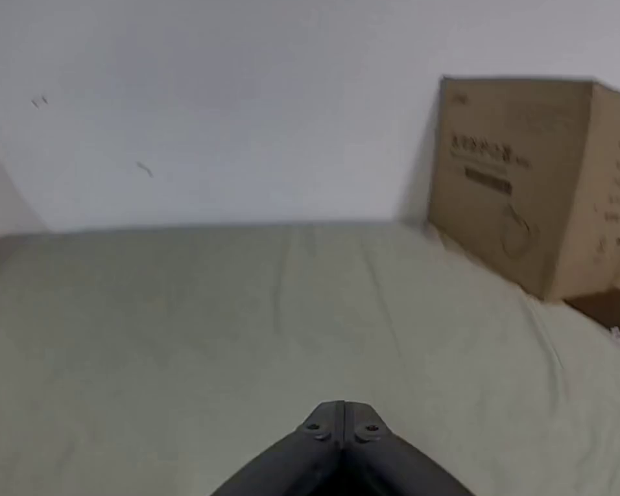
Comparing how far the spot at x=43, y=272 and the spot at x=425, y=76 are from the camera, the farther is the spot at x=425, y=76.
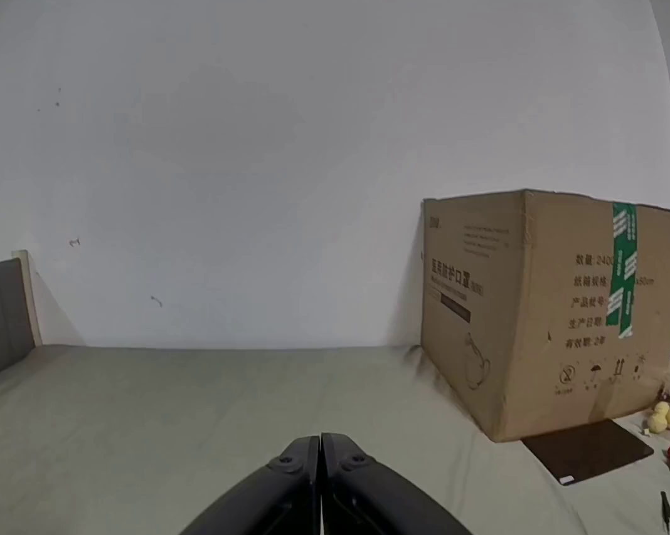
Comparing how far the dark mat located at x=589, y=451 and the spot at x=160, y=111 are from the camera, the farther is the spot at x=160, y=111.
